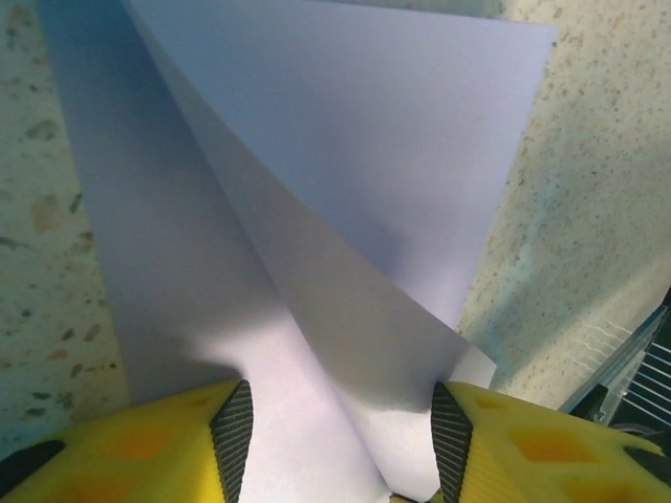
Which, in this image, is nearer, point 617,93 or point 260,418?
point 260,418

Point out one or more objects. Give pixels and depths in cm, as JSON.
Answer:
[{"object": "sheet", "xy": [346, 168], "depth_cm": 8.5}]

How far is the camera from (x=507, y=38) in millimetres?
102

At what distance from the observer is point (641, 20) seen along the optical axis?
14.8 centimetres

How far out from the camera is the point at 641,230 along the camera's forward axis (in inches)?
10.99

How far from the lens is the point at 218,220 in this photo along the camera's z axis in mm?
71

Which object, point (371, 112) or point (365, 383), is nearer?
point (371, 112)

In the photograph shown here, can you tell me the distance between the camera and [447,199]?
0.368 ft

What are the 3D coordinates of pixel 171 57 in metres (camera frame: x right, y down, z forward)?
(-0.023, -0.027, 0.057)

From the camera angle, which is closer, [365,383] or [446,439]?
[446,439]

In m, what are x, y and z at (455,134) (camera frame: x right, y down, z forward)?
(0.030, -0.030, 0.103)

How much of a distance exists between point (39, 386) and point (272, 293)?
0.042 m

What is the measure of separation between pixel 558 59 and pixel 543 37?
14 mm

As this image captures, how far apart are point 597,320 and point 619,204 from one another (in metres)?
0.119

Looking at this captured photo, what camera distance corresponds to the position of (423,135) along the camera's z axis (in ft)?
0.314

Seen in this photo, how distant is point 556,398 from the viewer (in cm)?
32.5

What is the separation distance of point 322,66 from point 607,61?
0.420 ft

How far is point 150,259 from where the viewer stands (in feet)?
0.219
